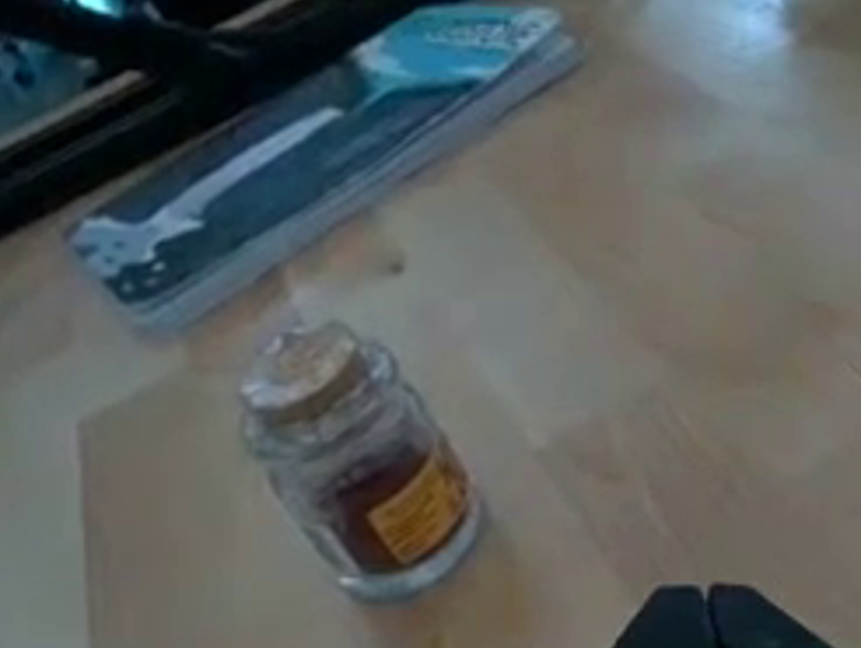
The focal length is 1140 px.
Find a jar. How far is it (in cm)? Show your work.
Location: (344, 432)
Edges: (275, 337), (436, 579)
Span in pixels = sqrt((436 - 275)**2 + (579 - 337)**2) = 291 px
True span ~ 6.8 cm
Distance = focal length * true span / span in pixels = 1140 * 6.8 / 291 = 26.6 cm
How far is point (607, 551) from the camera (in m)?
0.265
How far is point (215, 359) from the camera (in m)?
0.402
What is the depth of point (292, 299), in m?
0.413
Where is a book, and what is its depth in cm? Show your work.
Location: (302, 162)
Edges: (106, 291), (544, 7)
Span in pixels = sqrt((544 - 106)**2 + (291 - 7)**2) = 522 px
True span ~ 21.9 cm
Distance = focal length * true span / span in pixels = 1140 * 21.9 / 522 = 47.8 cm
